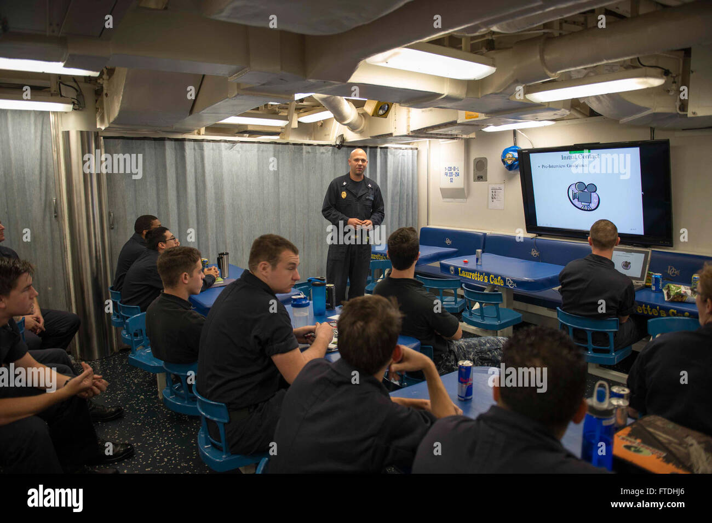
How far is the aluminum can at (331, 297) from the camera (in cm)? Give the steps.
Edge pixels: (330, 283), (330, 310)
Real span: about 19.6 cm
Apparent span = 310 - 283 = 27 px
Focal length: about 470 px
Distance from the camera = focal length * real span / apparent span = 470 * 19.6 / 27 = 341.2 cm
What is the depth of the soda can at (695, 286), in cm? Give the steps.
Edge pixels: (696, 273), (693, 296)
Real span: about 19.9 cm
Apparent span = sqrt((696 - 693)^2 + (296 - 273)^2) = 23 px
Distance from the camera = focal length * real span / apparent span = 470 * 19.9 / 23 = 406.7 cm
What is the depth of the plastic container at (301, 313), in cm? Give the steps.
Edge pixels: (298, 295), (300, 326)
Real span: about 22.2 cm
Apparent span = sqrt((300 - 298)^2 + (326 - 295)^2) = 31 px
Distance from the camera = focal length * real span / apparent span = 470 * 22.2 / 31 = 336.6 cm
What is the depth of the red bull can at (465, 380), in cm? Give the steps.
Edge pixels: (465, 360), (465, 401)
Real span: about 17.8 cm
Apparent span = 401 - 360 = 41 px
Distance from the camera = focal length * real span / apparent span = 470 * 17.8 / 41 = 204.0 cm
